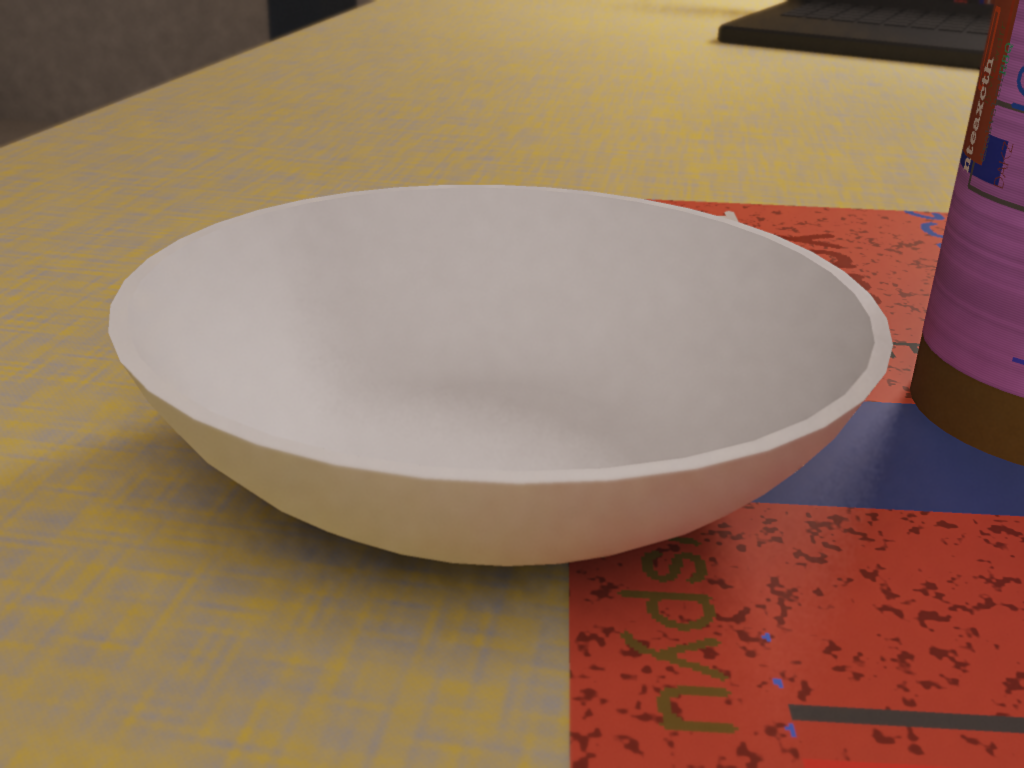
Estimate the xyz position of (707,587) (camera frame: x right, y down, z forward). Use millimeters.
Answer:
(34, 35, 183)

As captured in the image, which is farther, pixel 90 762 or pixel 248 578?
pixel 248 578

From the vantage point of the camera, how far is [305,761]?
5.73 inches

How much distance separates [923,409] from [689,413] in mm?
60

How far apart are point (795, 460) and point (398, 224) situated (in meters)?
0.131

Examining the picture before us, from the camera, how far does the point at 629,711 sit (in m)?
0.156

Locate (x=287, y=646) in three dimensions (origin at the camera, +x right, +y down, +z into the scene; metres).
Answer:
(-0.035, 0.041, 0.166)

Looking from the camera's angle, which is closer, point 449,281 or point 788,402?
point 788,402

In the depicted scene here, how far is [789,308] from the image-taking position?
22.4 centimetres

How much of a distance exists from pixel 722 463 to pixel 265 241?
131 millimetres

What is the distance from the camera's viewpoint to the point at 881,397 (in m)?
0.252

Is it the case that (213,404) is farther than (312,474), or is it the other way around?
(213,404)

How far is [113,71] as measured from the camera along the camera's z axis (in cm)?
416.2

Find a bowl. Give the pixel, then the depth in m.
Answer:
(499,365), 0.251 m

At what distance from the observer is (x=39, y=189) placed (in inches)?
14.99

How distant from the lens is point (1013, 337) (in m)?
0.218

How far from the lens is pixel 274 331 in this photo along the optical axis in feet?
0.760

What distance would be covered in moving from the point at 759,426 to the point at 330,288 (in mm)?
103
